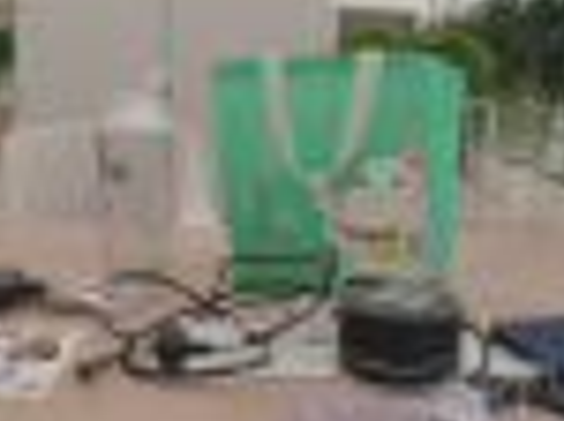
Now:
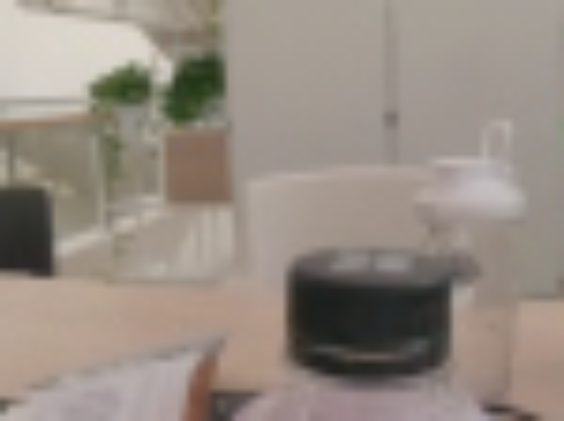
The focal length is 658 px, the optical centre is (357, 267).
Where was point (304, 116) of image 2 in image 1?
[84, 88]
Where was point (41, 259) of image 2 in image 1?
out of view
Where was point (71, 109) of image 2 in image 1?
out of view
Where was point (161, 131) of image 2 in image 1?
out of view
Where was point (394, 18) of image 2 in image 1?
out of view
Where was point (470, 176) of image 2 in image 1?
[130, 106]
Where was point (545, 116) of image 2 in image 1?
hidden
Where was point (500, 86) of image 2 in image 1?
hidden
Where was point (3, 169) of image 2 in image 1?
out of view
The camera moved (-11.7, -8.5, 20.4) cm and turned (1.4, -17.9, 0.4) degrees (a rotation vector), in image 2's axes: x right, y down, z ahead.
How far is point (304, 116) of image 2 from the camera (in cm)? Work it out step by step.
Same point in image 1: (84, 88)
Lens distortion: too large to triangulate
Estimated depth ≈ 293.0 cm
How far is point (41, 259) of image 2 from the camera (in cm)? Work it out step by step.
Same point in image 1: out of view, so can't triangulate
Estimated depth ≈ 147.7 cm
